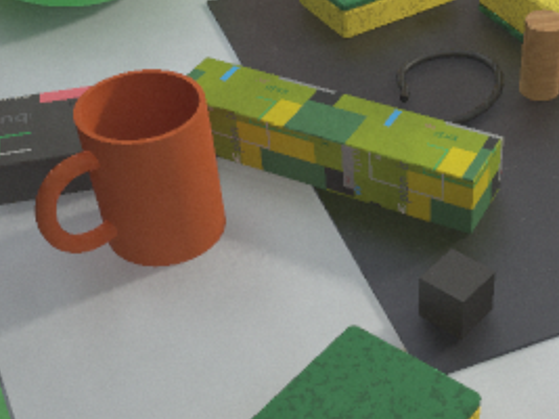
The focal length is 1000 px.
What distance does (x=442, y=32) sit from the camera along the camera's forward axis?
0.705 m

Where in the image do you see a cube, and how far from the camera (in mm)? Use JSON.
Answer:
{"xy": [455, 294], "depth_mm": 474}

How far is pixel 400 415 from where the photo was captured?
1.364 feet

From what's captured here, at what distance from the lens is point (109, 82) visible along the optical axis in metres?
0.542

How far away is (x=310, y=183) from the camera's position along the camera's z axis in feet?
1.921

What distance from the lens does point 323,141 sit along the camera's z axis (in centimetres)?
55.9

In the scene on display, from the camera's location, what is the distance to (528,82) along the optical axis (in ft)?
2.065

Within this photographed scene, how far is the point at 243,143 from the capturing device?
0.595 meters

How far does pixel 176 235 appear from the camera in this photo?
0.539 metres

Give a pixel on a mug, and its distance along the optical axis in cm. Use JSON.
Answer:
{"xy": [145, 177], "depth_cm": 51.1}
